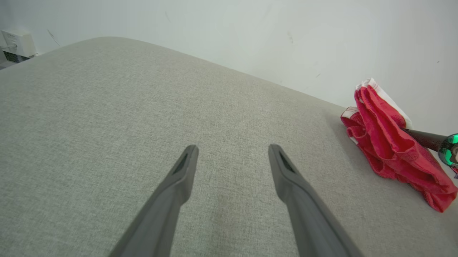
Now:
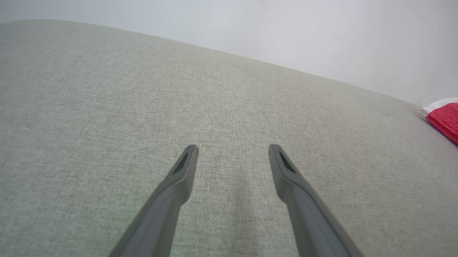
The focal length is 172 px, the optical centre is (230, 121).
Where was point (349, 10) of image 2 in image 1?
[368, 50]
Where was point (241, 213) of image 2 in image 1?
[263, 180]
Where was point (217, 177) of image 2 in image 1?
[249, 158]
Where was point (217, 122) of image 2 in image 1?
[250, 125]
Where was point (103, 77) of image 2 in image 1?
[177, 87]
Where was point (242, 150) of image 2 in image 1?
[266, 145]
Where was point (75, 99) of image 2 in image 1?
[162, 99]
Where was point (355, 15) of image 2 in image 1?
[374, 54]
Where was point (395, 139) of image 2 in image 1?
hidden
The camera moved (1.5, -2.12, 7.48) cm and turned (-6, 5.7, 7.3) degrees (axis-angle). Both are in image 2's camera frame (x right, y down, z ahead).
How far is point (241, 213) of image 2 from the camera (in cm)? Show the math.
Same point in image 1: (263, 180)
Lens distortion: small
With the camera's turn undone = (263, 180) rotated by (6, -5.7, -7.3) degrees = (251, 156)
Shift in y = 156 - 213 = -57 px
Pixels from centre = 156 - 121 = 35 px
Depth = (focal length * move down - pixels from centre * move ahead) / shift = (172 * (-2.12) - 35 * 7.48) / (-57) = (-364.64 - 261.8) / (-57) = -626.44 / (-57) = 11.0 cm
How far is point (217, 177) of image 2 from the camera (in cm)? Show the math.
Same point in image 1: (249, 158)
Lens distortion: small
With the camera's turn undone = (249, 158) rotated by (6, -5.7, -7.3) degrees = (235, 138)
Shift in y = 138 - 177 = -39 px
Pixels from centre = 138 - 121 = 17 px
Depth = (focal length * move down - pixels from centre * move ahead) / shift = (172 * (-2.12) - 17 * 7.48) / (-39) = (-364.64 - 127.16) / (-39) = -491.8 / (-39) = 12.6 cm
